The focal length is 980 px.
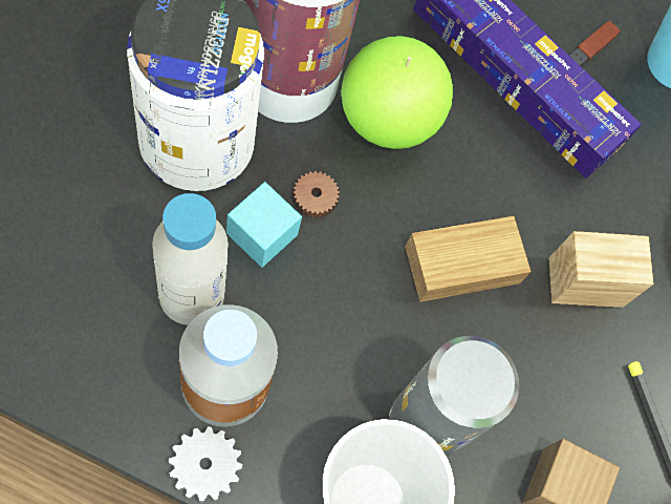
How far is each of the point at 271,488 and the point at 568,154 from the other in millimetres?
339

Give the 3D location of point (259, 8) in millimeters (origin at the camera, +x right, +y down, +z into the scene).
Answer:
(-49, -156, 630)

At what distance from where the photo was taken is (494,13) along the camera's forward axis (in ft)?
2.490

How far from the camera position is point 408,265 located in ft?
2.347

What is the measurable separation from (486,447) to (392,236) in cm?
16.5

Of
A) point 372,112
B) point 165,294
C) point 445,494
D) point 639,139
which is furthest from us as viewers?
point 639,139

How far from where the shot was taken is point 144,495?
1.213 metres

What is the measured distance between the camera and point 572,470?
0.634m

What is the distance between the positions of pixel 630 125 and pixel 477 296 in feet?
0.578

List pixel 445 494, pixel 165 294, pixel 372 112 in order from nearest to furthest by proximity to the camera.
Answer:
pixel 445 494, pixel 165 294, pixel 372 112

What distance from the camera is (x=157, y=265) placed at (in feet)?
1.953

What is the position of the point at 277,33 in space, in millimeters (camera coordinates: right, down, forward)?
(-38, -142, 639)

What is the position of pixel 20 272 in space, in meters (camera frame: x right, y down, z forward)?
(-0.217, 0.014, 0.676)

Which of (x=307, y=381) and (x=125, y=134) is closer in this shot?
(x=307, y=381)

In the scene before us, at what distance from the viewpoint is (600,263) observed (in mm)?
675

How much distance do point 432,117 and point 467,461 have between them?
24.1 cm

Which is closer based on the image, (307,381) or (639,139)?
(307,381)

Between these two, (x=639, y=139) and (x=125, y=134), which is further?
(x=639, y=139)

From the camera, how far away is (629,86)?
0.796 meters

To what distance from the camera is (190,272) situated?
1.916ft

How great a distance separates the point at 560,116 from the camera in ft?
2.409

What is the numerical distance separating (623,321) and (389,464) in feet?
0.693

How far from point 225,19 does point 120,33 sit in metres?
0.184
